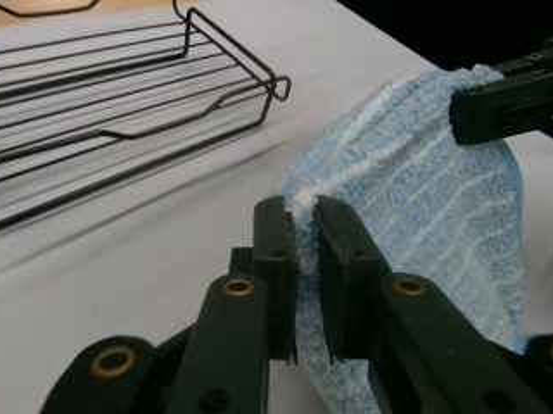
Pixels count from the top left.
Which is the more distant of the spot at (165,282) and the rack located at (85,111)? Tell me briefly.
The rack located at (85,111), I'd say.
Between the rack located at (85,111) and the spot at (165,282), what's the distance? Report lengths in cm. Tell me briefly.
The distance is about 14.9 centimetres.
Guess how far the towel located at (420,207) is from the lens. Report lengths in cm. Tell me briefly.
14.0 centimetres or so.
